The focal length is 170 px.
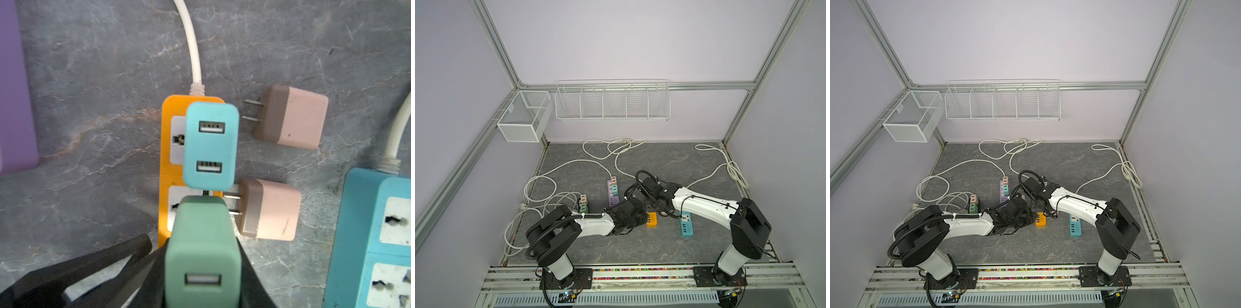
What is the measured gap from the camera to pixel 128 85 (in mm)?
154

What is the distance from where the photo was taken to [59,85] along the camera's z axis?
154 millimetres

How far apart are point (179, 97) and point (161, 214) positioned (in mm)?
84

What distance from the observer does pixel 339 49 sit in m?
0.15

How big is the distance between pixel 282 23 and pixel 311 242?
18.9cm

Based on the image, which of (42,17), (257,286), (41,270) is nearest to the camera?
(257,286)

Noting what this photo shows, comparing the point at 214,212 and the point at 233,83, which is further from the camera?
the point at 233,83

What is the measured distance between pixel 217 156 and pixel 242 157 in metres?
0.08

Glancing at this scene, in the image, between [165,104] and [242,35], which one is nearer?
[165,104]

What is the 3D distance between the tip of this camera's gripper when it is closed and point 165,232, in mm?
50

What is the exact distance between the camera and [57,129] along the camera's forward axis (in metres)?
0.16

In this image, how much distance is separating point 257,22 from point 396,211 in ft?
0.58

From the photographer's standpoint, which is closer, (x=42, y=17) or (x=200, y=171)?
(x=200, y=171)

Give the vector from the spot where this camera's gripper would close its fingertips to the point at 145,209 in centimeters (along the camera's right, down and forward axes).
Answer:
(-5.4, 0.3, 7.1)

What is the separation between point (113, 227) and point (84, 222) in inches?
1.11

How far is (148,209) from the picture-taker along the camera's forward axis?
0.17m

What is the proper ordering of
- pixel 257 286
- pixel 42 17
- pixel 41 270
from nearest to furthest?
pixel 257 286 → pixel 41 270 → pixel 42 17

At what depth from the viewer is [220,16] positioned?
0.15 metres

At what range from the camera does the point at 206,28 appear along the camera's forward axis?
0.488 feet

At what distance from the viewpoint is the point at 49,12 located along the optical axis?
14.7 cm

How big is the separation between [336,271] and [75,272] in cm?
21.4

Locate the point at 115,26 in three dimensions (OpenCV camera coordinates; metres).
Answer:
(-0.080, -0.107, 0.148)

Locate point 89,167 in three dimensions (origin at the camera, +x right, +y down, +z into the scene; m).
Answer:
(-0.111, 0.013, 0.162)

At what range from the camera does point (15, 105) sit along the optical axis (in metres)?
0.14

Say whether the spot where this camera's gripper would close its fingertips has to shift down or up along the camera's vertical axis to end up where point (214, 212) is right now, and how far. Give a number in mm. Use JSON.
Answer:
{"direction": "up", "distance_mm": 23}

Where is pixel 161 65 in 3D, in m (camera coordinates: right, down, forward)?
(-0.040, -0.075, 0.152)

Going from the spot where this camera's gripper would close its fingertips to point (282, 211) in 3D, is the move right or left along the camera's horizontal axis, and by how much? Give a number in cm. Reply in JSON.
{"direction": "right", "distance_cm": 6.5}
